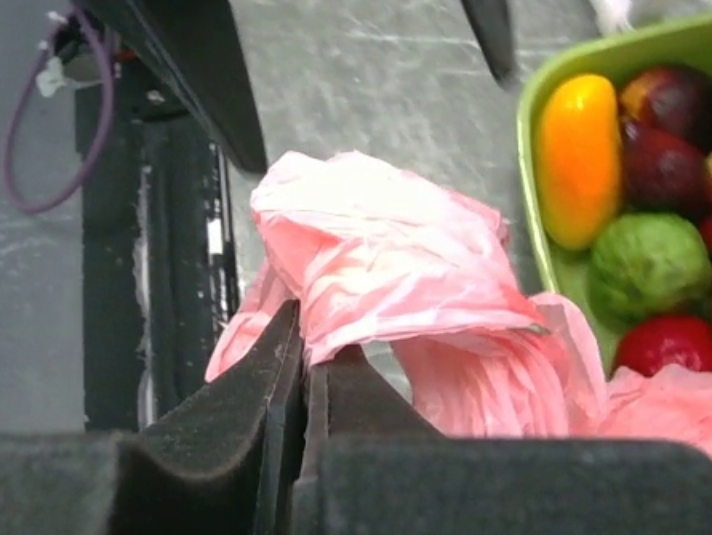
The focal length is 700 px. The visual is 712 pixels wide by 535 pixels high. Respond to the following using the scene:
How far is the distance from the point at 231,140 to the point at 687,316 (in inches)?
12.99

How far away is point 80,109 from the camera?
606mm

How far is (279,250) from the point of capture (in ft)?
0.43

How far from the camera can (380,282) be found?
120 mm

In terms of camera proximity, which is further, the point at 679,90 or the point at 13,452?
the point at 679,90

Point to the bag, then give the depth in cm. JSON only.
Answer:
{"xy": [400, 268], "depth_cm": 12.2}

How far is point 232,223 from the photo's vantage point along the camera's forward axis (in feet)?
1.83

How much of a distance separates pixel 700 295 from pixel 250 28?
1.393 feet

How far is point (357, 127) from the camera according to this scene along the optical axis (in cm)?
56.6

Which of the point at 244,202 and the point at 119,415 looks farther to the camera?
the point at 244,202

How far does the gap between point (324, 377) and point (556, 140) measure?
40.5 cm

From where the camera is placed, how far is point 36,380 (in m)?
0.54

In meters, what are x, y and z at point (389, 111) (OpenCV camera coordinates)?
(0.027, -0.128, 0.566)

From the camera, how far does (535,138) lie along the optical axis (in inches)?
18.73

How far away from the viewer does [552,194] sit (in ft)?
1.55

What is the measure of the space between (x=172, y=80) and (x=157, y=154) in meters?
0.38

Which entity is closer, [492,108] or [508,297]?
[508,297]

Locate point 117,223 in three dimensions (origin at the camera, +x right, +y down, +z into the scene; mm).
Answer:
(-197, -36, 566)
